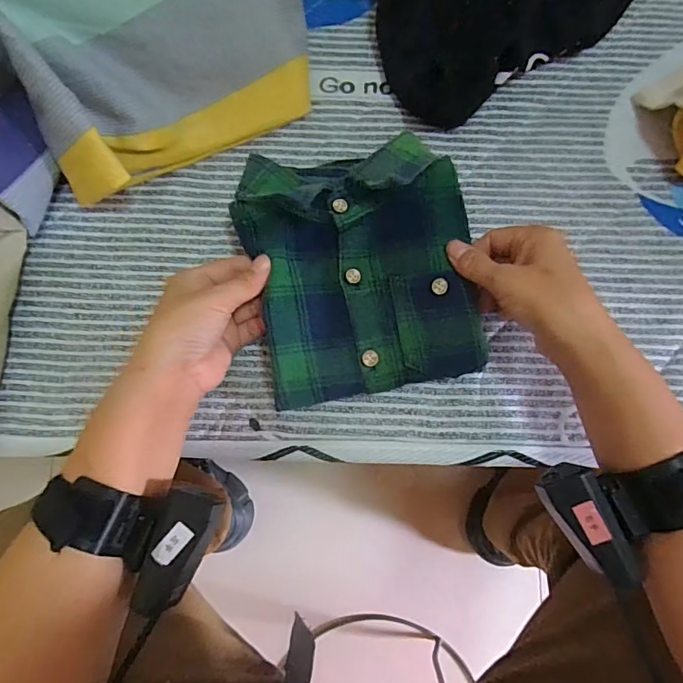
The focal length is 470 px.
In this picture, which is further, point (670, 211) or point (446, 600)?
point (446, 600)

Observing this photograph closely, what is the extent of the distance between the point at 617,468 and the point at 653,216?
0.730ft

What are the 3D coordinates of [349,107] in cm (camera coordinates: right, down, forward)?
(0.7, -20.3, 40.8)

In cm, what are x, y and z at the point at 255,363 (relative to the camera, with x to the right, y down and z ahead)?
(-6.6, 1.7, 36.5)

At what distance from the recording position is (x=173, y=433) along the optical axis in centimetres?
30.5

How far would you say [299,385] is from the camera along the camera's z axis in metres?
0.336

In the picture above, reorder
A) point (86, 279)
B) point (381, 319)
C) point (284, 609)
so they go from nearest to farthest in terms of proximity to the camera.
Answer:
point (381, 319) → point (86, 279) → point (284, 609)

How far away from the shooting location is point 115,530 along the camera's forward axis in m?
0.272

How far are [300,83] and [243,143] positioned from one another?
0.070 metres

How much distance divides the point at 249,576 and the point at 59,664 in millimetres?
495

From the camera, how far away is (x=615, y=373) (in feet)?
0.882

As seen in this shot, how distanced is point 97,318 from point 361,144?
0.259m

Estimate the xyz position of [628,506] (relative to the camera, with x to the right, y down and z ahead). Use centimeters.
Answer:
(16.8, 9.7, 27.6)

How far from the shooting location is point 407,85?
403 millimetres

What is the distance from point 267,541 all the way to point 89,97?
0.630 m

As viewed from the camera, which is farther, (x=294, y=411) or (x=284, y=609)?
(x=284, y=609)

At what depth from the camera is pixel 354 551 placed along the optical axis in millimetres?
748

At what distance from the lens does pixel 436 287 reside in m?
0.334

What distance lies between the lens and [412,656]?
674 mm

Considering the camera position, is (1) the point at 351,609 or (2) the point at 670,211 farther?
(1) the point at 351,609

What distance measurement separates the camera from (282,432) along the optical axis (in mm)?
354

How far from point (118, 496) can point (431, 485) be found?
564 millimetres

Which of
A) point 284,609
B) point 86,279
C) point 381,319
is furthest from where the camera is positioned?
point 284,609
